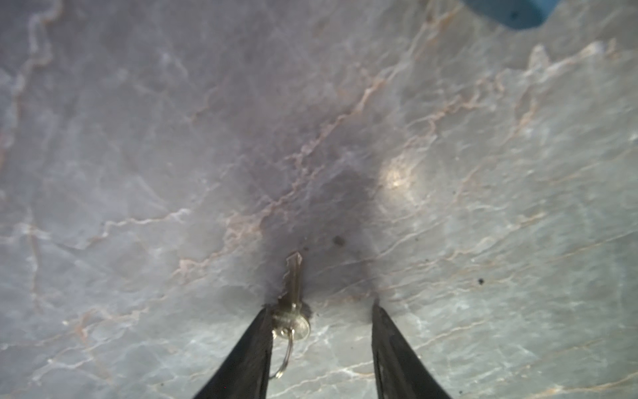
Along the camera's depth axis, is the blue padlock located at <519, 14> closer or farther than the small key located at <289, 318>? closer
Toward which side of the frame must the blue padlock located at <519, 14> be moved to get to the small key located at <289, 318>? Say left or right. left
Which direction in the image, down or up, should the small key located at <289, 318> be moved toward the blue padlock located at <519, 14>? up
